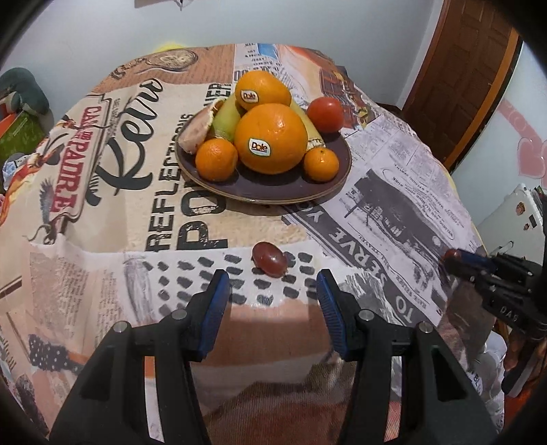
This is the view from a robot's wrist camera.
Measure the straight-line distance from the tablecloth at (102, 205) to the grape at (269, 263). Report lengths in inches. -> 6.9 inches
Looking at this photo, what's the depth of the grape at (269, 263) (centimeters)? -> 14.0 centimeters
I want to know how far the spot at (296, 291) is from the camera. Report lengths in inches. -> 5.6 inches
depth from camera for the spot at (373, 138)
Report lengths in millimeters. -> 276 millimeters
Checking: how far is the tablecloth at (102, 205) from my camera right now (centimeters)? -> 15.9 centimeters
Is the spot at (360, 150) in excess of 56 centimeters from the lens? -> no
